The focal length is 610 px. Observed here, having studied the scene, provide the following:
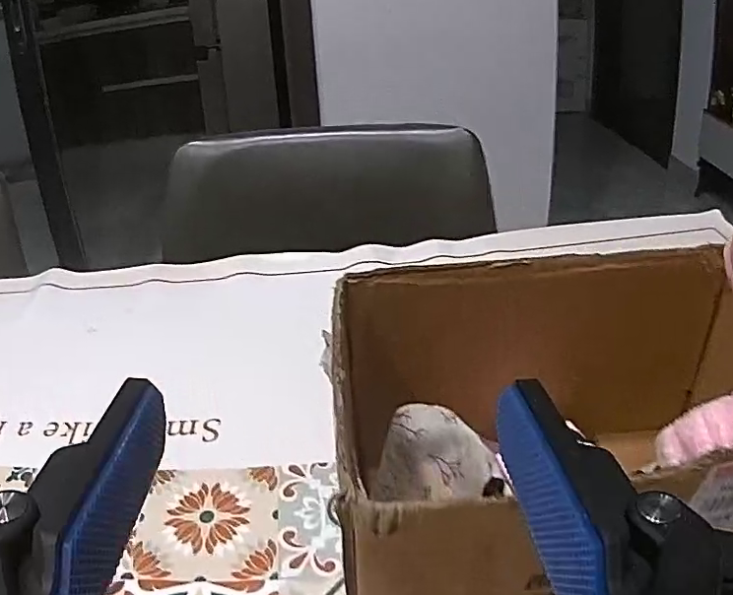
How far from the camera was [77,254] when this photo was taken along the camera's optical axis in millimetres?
1611

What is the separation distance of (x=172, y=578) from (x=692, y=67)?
9.076 feet

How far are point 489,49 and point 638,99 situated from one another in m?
1.971

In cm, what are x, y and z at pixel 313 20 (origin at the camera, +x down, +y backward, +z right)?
(-61.6, -124.8, -11.4)

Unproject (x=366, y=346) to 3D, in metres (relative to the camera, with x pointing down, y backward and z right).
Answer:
(0.026, -0.321, 0.000)

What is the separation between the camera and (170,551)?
331 millimetres

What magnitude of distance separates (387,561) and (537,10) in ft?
4.508

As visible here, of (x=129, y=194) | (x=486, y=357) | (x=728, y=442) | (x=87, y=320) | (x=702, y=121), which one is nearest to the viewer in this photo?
(x=728, y=442)

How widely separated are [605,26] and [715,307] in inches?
130.68

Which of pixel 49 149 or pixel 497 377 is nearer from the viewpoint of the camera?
pixel 497 377

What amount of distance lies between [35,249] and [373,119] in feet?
3.503

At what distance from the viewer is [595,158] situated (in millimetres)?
2813

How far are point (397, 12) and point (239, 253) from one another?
859 mm

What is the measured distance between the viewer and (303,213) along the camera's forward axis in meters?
0.657

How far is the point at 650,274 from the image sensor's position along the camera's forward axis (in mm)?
309

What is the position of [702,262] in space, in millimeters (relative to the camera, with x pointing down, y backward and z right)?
(-15, -307, 192)

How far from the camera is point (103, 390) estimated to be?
1.498 ft

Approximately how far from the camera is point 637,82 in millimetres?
2826

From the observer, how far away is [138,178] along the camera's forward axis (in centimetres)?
280.2

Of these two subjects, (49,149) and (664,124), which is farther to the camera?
(664,124)

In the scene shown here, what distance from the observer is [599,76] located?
126.54 inches

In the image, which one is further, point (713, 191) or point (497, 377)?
point (713, 191)

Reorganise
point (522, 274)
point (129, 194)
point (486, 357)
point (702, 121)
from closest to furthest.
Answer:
point (522, 274)
point (486, 357)
point (702, 121)
point (129, 194)
